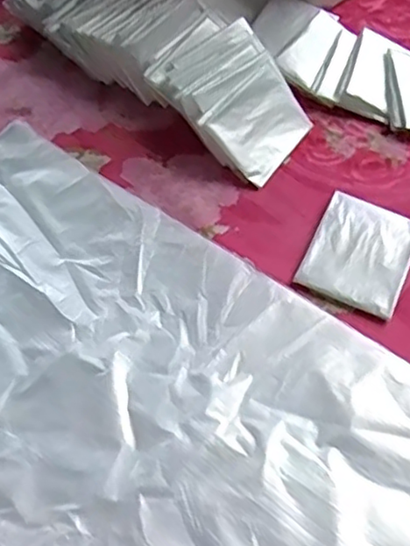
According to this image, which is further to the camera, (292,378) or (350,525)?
(292,378)

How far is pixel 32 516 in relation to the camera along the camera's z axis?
0.329 meters

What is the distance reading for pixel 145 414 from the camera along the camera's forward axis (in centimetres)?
35.9

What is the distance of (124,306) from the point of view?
15.71 inches

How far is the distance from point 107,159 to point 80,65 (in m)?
0.107

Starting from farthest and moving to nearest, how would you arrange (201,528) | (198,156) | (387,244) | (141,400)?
(198,156) → (387,244) → (141,400) → (201,528)

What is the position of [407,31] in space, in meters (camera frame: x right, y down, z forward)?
(0.185, -0.220, 0.578)

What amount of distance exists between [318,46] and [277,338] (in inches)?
10.83

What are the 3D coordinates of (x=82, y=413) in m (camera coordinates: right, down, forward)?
(-0.066, 0.075, 0.357)

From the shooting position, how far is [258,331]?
1.285ft

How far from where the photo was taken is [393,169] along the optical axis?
0.481 m

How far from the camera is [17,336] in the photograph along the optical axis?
38.2cm

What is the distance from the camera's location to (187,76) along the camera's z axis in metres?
0.480

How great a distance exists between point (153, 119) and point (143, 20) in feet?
0.268

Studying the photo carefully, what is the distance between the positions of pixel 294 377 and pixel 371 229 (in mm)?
125

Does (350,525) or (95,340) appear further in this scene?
(95,340)

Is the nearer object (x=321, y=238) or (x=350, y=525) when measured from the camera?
(x=350, y=525)

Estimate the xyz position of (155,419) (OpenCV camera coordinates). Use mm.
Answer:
(-27, 78, 358)

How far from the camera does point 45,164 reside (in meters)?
0.462

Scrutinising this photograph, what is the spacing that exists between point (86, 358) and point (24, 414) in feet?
0.146

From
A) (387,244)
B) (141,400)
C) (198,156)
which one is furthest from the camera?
(198,156)

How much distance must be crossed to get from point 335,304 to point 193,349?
0.315ft

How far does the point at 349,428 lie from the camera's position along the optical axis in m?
0.361
